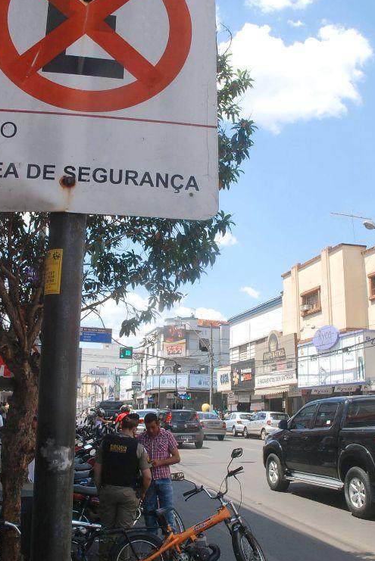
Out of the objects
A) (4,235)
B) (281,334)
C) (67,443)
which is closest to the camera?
(67,443)

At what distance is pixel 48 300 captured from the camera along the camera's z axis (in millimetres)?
2009

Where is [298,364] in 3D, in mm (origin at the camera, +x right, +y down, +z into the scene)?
(7238, 5467, 39427)

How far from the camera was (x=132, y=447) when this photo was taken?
7.04m

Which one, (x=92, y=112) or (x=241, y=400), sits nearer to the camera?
(x=92, y=112)

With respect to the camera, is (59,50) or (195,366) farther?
(195,366)

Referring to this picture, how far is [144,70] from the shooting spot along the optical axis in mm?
2209

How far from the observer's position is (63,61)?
2153 millimetres

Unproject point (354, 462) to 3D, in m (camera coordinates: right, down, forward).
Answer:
(2.92, 3.19, 10.60)

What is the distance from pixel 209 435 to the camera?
35.1 meters

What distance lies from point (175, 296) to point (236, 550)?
300 centimetres

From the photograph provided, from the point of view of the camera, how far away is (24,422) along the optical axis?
6.01 meters

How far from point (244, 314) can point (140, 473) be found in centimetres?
4720

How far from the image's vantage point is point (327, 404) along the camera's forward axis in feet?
40.3

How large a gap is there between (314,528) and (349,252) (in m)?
28.9

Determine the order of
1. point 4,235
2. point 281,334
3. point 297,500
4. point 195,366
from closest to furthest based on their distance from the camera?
point 4,235
point 297,500
point 281,334
point 195,366

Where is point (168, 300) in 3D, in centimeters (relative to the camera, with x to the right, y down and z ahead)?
(-24, 25, 762)

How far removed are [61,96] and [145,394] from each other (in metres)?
76.2

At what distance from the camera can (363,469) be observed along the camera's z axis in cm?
1027

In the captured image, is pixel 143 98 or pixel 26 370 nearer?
pixel 143 98

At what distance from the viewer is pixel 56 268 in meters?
2.03

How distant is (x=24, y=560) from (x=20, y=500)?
219 centimetres

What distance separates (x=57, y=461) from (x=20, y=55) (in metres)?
1.39
